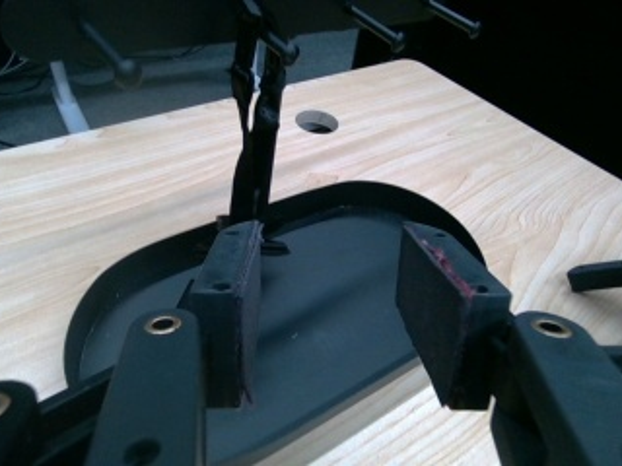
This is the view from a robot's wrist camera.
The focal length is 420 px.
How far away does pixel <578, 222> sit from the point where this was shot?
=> 42.5 cm
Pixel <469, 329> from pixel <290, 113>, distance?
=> 44.5 cm
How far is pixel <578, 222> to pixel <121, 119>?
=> 150.5 cm
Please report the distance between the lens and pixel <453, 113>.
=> 54.4 cm
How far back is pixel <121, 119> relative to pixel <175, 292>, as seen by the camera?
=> 121.7 cm
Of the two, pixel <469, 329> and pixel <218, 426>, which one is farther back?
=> pixel <218, 426>
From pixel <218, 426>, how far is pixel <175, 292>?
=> 9.9 cm
